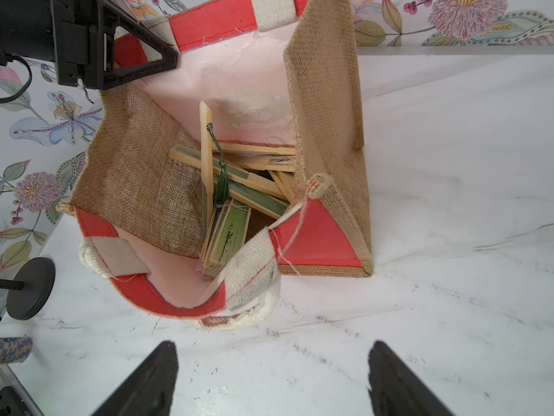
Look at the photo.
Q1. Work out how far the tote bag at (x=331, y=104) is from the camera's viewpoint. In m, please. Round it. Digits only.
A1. 0.23

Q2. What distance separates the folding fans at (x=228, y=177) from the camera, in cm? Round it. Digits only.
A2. 34

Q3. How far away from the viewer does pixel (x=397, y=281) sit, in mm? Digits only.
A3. 316

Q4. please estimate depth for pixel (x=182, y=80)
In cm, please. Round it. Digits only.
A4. 28

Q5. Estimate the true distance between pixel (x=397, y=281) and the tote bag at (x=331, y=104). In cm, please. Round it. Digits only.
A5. 21

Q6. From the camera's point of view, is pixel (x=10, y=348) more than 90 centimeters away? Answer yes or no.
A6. no

